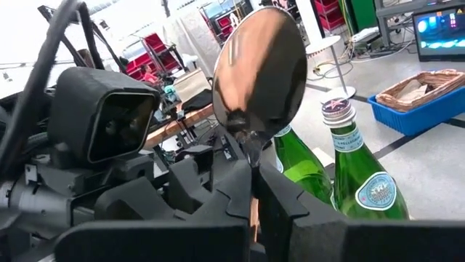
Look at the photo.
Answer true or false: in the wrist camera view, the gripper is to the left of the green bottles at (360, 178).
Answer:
True
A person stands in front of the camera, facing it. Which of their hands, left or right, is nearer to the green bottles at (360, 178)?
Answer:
Left
